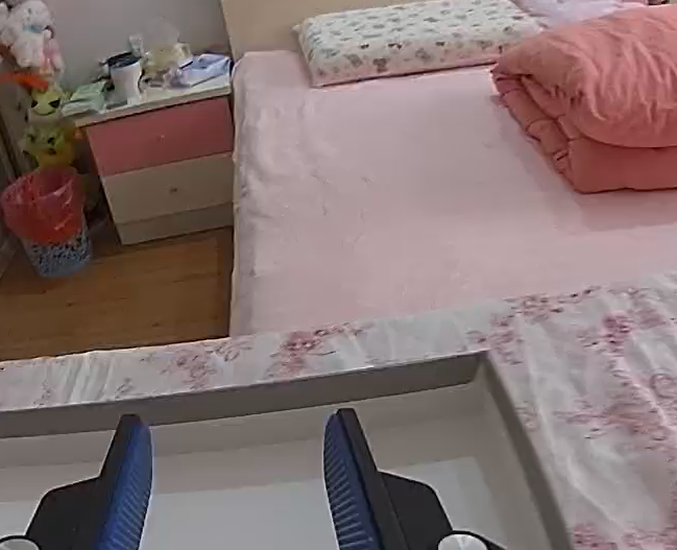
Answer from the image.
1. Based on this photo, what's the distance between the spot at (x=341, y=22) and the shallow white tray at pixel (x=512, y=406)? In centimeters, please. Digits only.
172.0
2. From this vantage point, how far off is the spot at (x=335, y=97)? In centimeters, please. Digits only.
152.7
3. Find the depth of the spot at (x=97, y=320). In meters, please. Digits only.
1.643
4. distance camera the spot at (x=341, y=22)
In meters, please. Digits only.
1.766
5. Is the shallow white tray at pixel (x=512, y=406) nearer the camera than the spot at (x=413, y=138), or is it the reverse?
shallow white tray at pixel (x=512, y=406)
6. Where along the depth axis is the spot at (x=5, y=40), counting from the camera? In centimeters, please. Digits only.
169.1
